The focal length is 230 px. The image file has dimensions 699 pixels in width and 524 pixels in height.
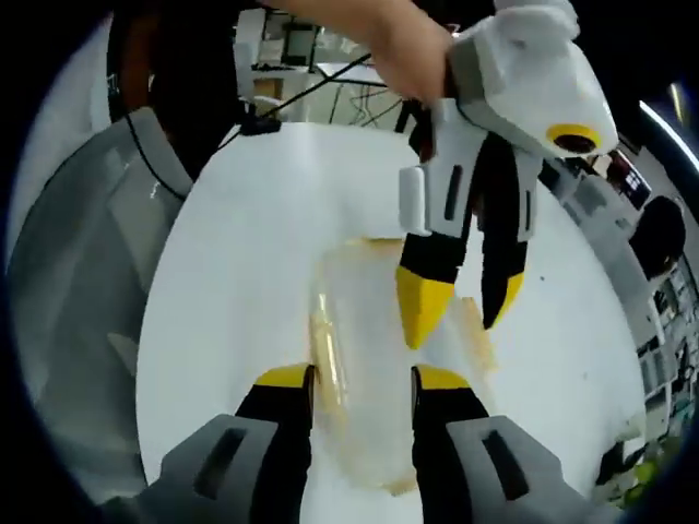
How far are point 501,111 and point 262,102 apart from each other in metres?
1.082

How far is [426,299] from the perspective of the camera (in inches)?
4.16

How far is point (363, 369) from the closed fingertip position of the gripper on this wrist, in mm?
72

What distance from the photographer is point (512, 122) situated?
7.0 cm

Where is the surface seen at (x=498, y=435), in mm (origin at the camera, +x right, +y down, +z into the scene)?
(41, 49, 44)

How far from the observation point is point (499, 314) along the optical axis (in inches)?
5.39

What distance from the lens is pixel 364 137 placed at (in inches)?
19.63

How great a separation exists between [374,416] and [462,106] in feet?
0.713

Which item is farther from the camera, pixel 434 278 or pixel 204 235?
pixel 204 235

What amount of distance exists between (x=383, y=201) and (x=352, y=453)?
1.060ft

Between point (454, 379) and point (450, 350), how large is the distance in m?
0.142

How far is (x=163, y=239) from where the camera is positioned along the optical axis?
23.5 cm

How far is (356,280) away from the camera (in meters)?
0.245

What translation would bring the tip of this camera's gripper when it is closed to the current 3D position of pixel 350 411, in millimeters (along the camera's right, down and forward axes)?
(-18, 65, 37)

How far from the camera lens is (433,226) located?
0.095m

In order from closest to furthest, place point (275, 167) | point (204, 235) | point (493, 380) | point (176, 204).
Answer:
point (493, 380) < point (204, 235) < point (176, 204) < point (275, 167)

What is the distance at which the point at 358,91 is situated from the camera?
29.96 inches

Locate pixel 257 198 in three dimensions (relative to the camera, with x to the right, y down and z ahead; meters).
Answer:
(-0.143, -0.095, 0.294)

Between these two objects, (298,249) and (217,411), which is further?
(298,249)

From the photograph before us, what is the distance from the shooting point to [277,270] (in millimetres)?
232

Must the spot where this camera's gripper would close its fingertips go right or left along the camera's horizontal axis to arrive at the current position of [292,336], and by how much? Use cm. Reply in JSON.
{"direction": "left", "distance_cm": 7.1}

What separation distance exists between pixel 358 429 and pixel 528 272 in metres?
0.361

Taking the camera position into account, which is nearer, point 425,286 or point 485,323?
point 425,286

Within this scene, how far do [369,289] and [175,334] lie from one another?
0.207 metres

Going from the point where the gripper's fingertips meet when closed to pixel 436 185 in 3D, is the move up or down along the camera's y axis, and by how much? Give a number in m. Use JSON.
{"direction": "up", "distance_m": 0.089}

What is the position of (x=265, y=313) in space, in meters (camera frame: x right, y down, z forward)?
(-0.087, 0.045, 0.201)

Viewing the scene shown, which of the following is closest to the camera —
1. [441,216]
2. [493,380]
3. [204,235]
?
[441,216]
